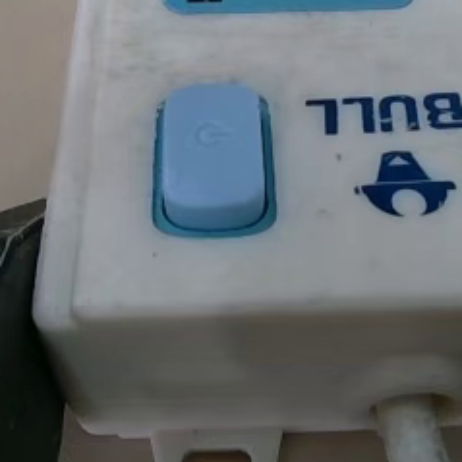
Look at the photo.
Can you estimate how wide the pale blue switch at (213, 171) actually is?
1.0 centimeters
Guess how far the power strip at (312, 223) is from the lens.
Somewhere near 7.4 centimeters.
